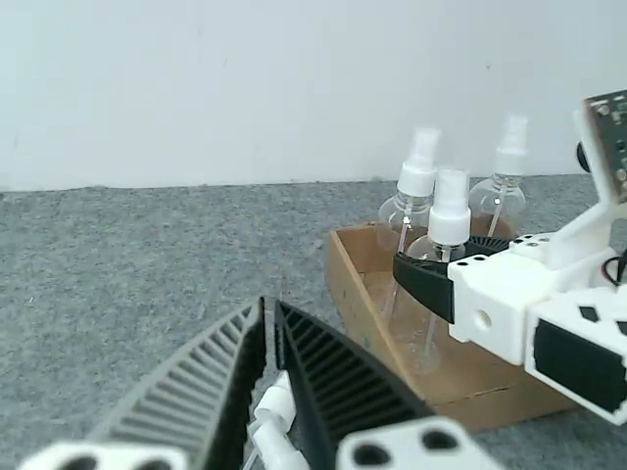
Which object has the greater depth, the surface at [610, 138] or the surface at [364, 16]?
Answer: surface at [364, 16]
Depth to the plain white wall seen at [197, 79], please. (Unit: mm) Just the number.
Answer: 419
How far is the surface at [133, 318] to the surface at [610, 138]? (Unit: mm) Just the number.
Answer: 308
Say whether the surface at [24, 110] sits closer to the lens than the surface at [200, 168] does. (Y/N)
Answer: Y
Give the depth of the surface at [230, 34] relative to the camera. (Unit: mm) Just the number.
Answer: 401
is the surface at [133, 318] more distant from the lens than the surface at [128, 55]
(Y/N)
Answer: N
